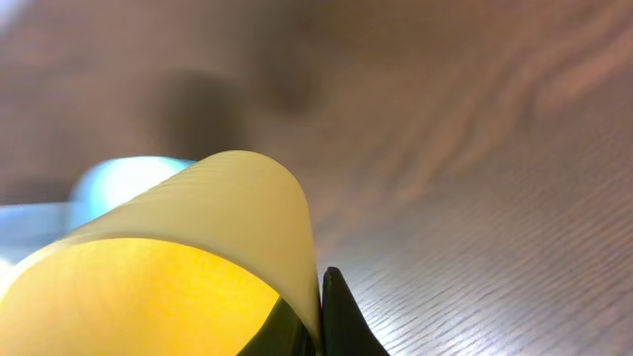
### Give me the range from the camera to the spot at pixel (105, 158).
Approximately 286 mm.

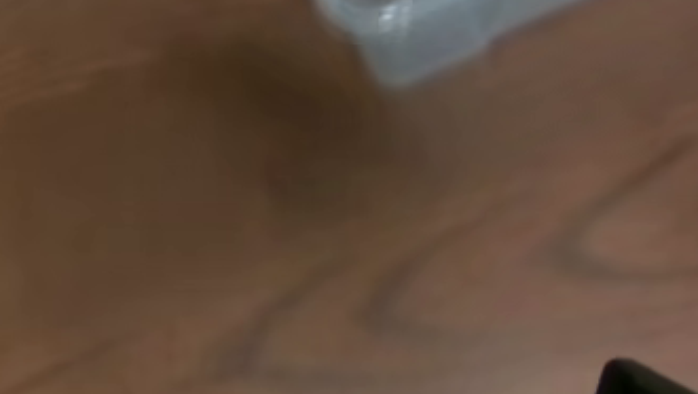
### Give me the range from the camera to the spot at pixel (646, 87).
Approximately 436 mm.

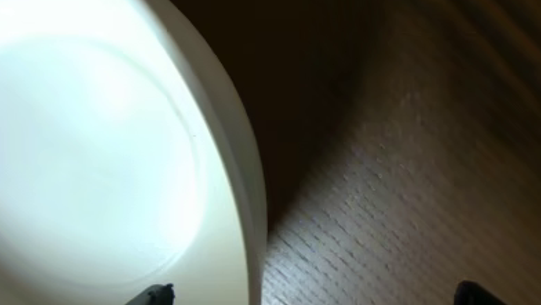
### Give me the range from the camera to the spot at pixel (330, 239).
Approximately 158 mm.

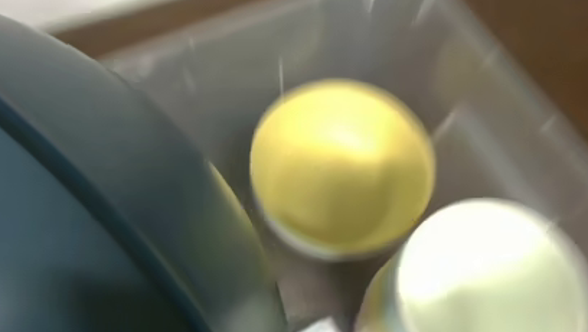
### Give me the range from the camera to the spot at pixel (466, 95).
Approximately 294 mm.

